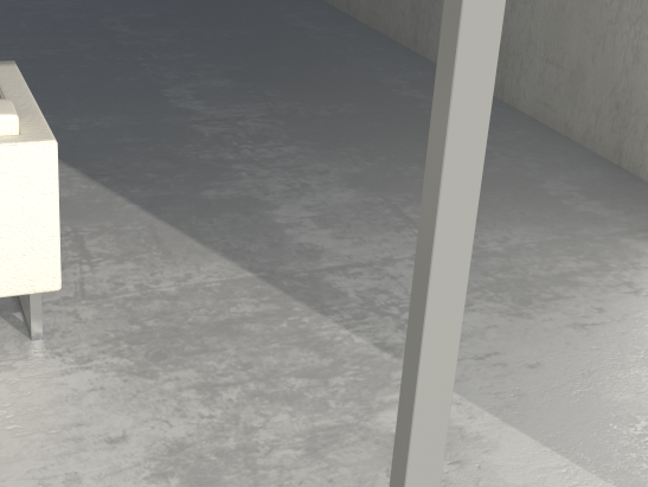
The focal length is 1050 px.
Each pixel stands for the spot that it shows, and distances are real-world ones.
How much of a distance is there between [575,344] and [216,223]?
4.46 ft

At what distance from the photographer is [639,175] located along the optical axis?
4559 mm

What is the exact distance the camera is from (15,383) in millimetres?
2771

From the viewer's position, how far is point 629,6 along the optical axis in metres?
4.49

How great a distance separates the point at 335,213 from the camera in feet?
12.9

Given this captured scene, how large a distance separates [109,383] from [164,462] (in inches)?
14.8

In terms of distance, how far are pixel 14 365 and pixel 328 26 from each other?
439 centimetres

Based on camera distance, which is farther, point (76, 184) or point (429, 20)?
point (429, 20)

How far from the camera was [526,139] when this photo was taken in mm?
4934

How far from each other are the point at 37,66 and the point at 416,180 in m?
2.27

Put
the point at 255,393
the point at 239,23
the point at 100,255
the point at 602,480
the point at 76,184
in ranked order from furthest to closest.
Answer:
the point at 239,23 → the point at 76,184 → the point at 100,255 → the point at 255,393 → the point at 602,480

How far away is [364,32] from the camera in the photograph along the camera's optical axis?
22.0ft

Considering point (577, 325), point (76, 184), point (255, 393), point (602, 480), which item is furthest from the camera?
point (76, 184)

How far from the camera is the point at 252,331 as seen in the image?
122 inches

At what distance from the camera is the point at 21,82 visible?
3184 mm

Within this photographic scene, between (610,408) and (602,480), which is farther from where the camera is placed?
(610,408)

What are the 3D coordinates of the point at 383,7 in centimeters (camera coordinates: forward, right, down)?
(667, 38, -151)

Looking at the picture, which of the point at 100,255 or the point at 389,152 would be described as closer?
the point at 100,255

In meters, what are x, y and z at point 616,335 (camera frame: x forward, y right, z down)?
(3.22, 0.90, 0.28)

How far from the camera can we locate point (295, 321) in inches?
125

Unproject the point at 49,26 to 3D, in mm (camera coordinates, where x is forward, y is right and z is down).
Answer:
(6241, -1632, -1289)

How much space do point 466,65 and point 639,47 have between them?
12.1 feet

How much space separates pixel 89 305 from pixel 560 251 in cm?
167
